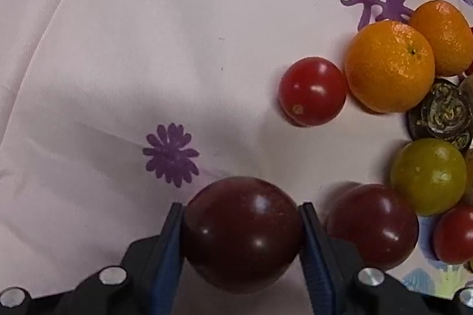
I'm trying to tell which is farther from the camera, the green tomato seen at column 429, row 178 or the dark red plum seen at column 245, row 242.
the green tomato
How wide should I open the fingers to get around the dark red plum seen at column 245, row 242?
39 millimeters
